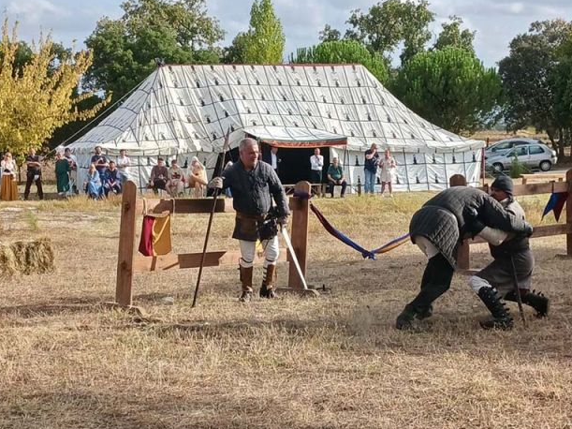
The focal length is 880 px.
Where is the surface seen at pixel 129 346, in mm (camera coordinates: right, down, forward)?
(-1268, 1067, 7146)

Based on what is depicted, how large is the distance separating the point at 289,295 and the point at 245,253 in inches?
30.6

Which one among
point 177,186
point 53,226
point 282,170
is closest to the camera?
point 53,226

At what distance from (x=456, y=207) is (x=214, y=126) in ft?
73.8

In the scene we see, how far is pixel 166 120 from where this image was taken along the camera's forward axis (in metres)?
29.6

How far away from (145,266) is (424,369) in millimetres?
3529

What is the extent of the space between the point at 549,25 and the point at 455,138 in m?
36.4

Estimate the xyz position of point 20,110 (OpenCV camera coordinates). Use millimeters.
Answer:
(-10184, -4000, 33865)

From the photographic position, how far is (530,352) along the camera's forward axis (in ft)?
22.8

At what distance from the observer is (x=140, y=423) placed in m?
5.24

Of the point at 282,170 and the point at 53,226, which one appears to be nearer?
the point at 53,226

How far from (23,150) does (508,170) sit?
20886 millimetres

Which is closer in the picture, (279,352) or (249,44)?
(279,352)

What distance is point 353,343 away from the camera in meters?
7.25

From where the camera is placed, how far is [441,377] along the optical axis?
20.3ft

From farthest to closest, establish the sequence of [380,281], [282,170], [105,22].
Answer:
[105,22], [282,170], [380,281]

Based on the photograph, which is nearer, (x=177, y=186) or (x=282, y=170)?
(x=177, y=186)

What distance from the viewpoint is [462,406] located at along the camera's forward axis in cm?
552

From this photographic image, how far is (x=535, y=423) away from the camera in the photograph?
5.20m

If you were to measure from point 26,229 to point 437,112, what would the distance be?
37.2 metres

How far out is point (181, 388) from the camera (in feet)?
19.6

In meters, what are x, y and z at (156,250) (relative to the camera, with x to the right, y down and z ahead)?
(-1.33, 0.37, 9.05)

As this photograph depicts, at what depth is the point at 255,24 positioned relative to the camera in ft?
192
